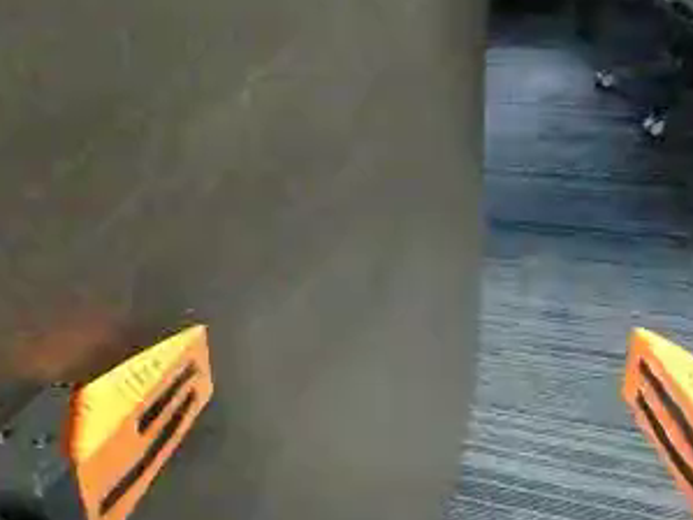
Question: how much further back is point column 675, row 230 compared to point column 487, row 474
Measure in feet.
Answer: around 1.2 feet

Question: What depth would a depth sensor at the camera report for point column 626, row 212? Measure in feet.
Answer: around 4.8 feet

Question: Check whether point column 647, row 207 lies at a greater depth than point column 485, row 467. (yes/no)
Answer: yes

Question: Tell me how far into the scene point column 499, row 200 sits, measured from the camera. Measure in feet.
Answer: around 5.1 feet

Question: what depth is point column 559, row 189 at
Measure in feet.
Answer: around 5.1 feet

